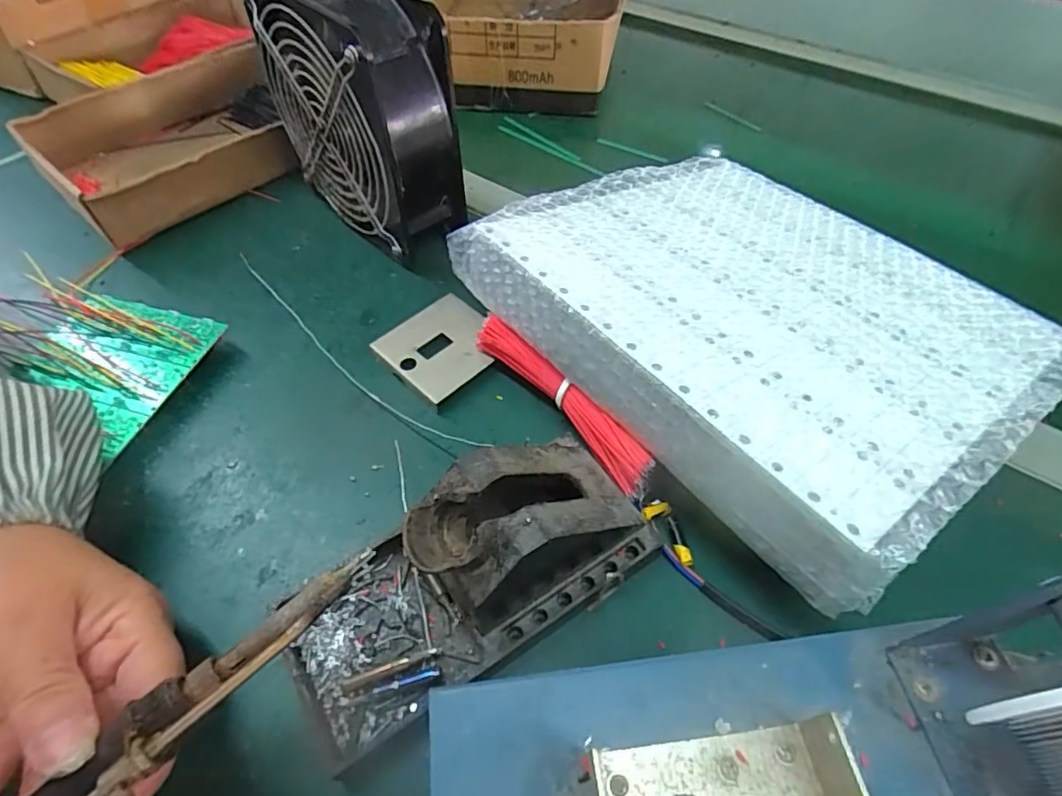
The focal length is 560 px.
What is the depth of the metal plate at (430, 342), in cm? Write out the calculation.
Edge pixels: (399, 377), (482, 314)
Actual span ≈ 6.3 cm
Apparent span = sqrt((482 - 399)^2 + (377 - 314)^2) = 104 px
Distance from the camera = focal length * actual span / apparent span = 560 * 6.3 / 104 = 33.9 cm
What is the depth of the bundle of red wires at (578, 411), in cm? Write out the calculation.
Edge pixels: (483, 322), (646, 485)
Actual span ≈ 12.2 cm
Apparent span = sqrt((646 - 483)^2 + (485 - 322)^2) = 231 px
Distance from the camera = focal length * actual span / apparent span = 560 * 12.2 / 231 = 29.6 cm
